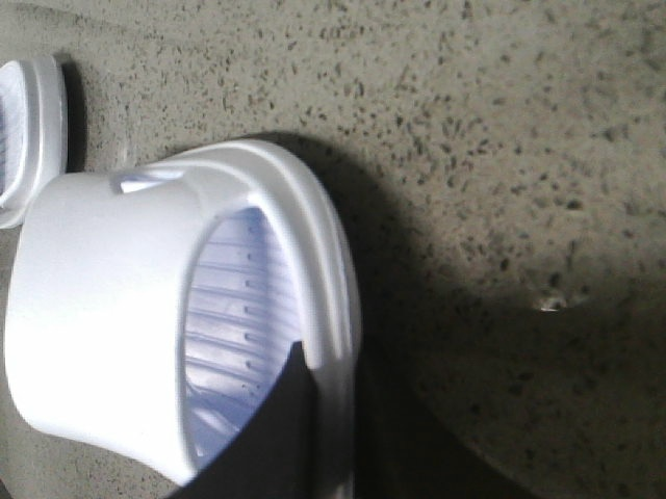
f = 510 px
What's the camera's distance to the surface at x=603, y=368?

93 mm

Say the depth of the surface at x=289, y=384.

92 mm

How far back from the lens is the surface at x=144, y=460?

136 mm

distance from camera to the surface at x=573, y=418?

97 mm

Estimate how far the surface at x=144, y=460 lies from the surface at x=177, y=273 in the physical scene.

52 mm

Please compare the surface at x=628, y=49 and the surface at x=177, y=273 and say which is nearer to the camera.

the surface at x=628, y=49

